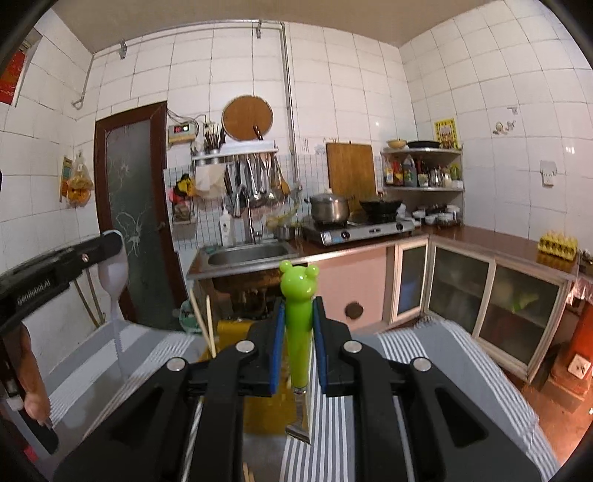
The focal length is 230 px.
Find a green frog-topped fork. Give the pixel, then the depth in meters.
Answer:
(296, 318), 0.106 meters

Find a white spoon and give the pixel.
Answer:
[112,281]

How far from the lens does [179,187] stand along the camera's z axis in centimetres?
121.1

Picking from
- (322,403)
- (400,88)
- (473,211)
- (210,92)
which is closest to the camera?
(322,403)

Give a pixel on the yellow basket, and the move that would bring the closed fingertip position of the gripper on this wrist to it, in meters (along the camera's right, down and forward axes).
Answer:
(230, 333), offset (-0.095, 0.091, 0.166)

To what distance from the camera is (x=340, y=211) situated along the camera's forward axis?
4.408 ft

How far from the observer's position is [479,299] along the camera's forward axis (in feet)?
3.370

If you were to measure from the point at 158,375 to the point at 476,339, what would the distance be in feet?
5.299

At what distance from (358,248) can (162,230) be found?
1.308m

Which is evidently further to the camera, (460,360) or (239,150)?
(239,150)

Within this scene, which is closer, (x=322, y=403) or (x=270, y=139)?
(x=322, y=403)

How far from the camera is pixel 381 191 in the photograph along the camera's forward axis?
185.4cm

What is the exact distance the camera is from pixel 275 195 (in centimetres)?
152.7

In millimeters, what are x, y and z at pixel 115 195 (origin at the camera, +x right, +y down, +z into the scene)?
(-1342, -357, 1259)

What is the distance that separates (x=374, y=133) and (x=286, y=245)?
1.279 meters

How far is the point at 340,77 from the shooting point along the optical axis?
5.109 feet

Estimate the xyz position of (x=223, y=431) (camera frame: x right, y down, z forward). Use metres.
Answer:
(-0.018, 0.045, 0.039)

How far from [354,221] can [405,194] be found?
2.634ft

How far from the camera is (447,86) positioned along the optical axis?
1.331 meters

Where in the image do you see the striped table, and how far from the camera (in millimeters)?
(437, 356), 354 millimeters

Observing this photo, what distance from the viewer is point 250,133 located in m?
1.450
